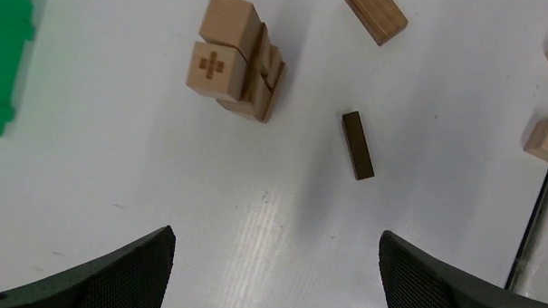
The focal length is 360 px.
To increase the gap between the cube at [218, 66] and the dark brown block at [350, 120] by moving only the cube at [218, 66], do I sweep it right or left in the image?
Left
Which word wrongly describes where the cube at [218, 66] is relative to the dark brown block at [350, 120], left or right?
Right
